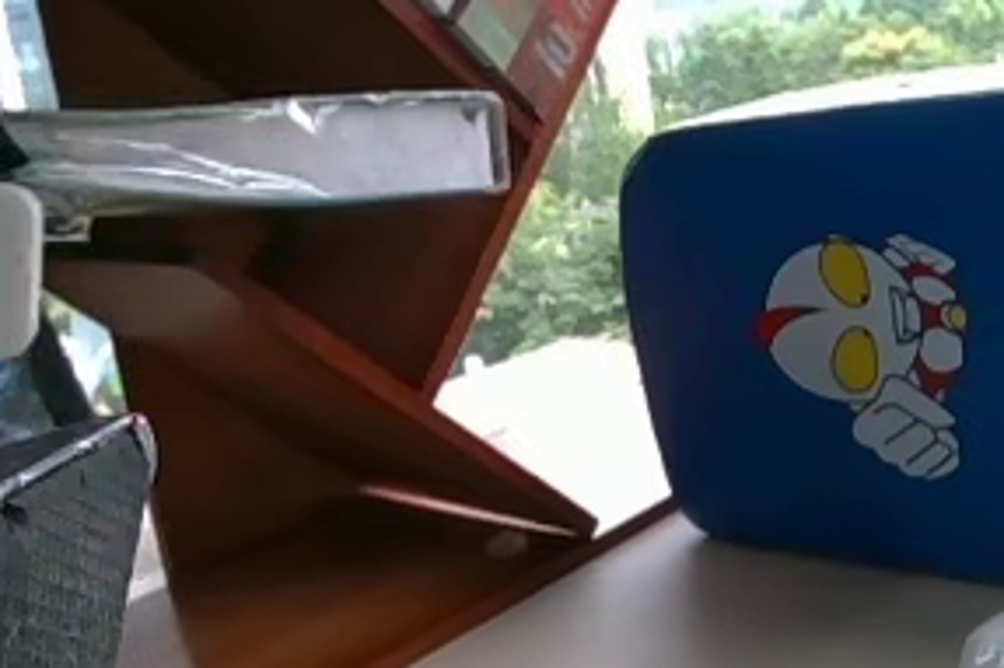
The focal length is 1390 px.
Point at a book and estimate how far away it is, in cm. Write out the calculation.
Pixel: (257, 145)
Opposite edges: (255, 102), (261, 207)
Apparent span = √((261 - 255)² + (207 - 102)²) = 105 px
Real span ≈ 3.1 cm
Distance from the camera = focal length · real span / apparent span = 1390 · 3.1 / 105 = 41.0 cm
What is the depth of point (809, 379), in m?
0.469
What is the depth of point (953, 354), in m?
0.426
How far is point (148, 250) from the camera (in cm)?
46.0
